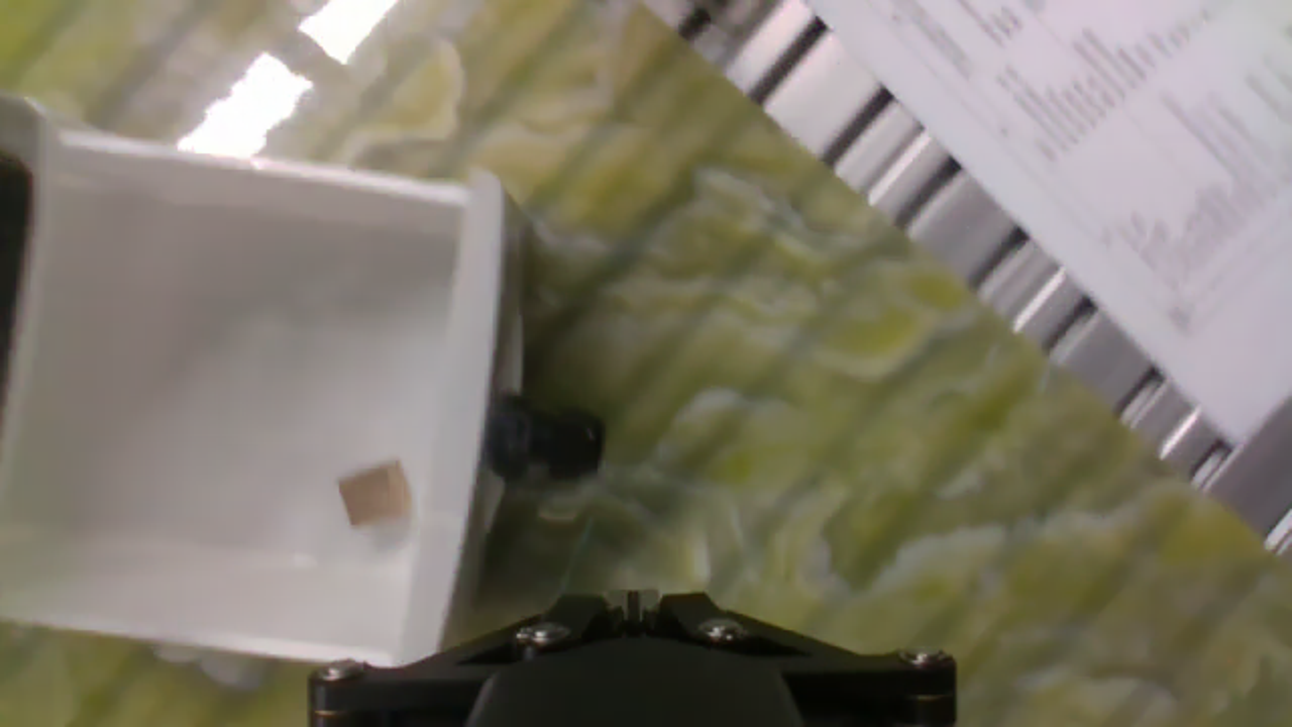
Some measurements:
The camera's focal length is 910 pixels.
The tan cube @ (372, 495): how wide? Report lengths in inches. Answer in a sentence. The width of the tan cube @ (372, 495) is 1.0 inches.
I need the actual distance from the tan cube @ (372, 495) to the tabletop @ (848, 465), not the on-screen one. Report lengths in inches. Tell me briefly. Straight-line distance, the tan cube @ (372, 495) to the tabletop @ (848, 465): 7.7 inches.
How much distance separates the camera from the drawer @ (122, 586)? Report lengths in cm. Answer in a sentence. The drawer @ (122, 586) sits 32.9 centimetres from the camera.
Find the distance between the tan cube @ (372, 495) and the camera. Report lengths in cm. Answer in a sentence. The depth of the tan cube @ (372, 495) is 37.1 centimetres.
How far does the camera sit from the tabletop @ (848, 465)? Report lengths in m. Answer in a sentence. Relative to the camera, the tabletop @ (848, 465) sits at a depth of 0.373 metres.
